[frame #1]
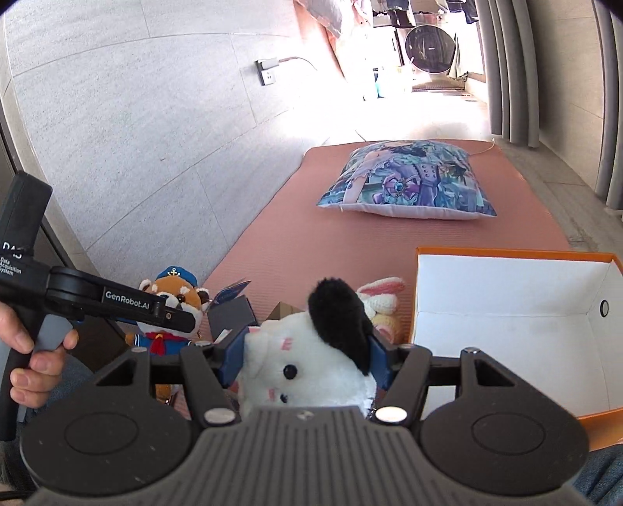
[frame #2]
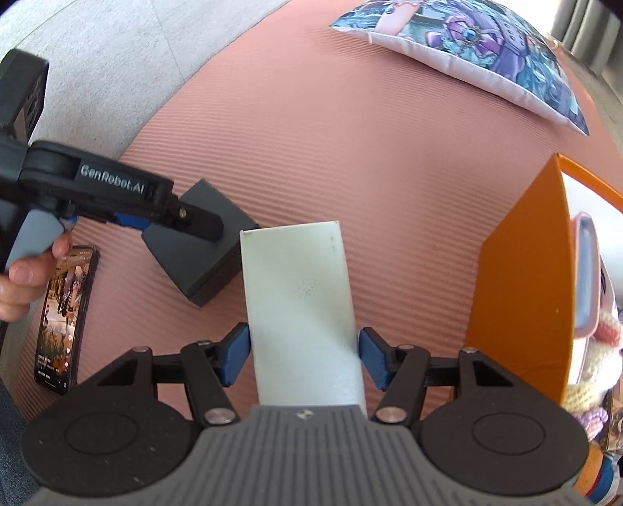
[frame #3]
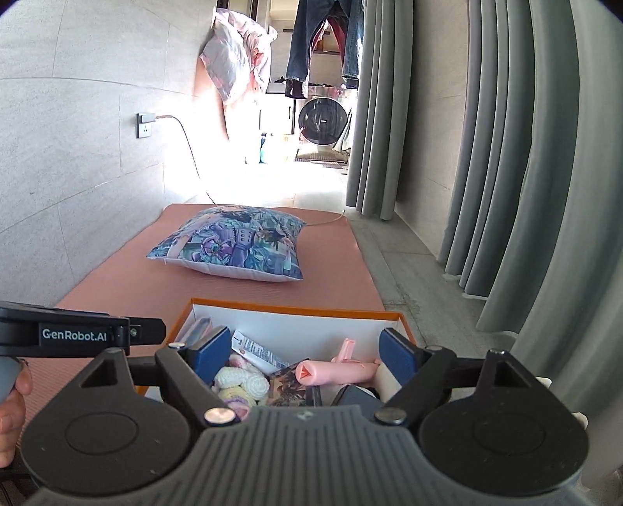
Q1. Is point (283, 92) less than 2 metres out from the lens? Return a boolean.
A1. False

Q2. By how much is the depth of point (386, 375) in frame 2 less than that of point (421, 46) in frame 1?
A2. 2.07 metres.

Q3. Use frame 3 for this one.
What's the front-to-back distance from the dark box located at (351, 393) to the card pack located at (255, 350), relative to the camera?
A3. 0.11 metres.

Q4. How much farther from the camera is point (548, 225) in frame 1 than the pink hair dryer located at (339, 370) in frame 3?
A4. 0.13 metres.

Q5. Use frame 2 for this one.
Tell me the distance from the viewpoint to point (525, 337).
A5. 0.11 metres.

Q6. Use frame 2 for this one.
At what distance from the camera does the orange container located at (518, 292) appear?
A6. 0.13 metres.

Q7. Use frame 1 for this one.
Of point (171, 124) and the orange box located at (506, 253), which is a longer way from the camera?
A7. Point (171, 124).

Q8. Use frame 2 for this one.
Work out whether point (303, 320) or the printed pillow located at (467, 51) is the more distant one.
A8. The printed pillow located at (467, 51).

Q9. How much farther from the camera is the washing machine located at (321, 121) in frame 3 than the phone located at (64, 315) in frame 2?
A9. 2.68 metres.

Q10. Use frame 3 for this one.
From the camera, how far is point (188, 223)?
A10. 0.69 metres.

